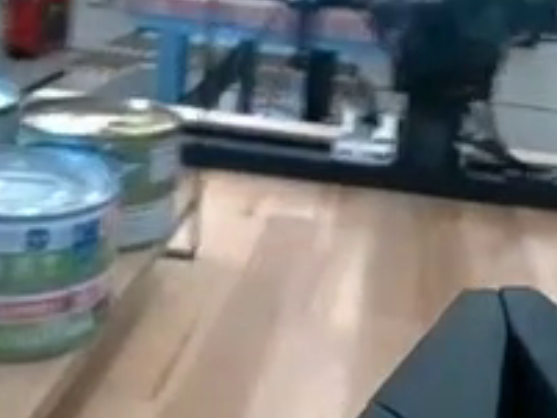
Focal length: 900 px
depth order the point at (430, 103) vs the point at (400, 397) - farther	the point at (430, 103)
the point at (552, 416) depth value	3.0 in
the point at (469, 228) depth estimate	27.2 in
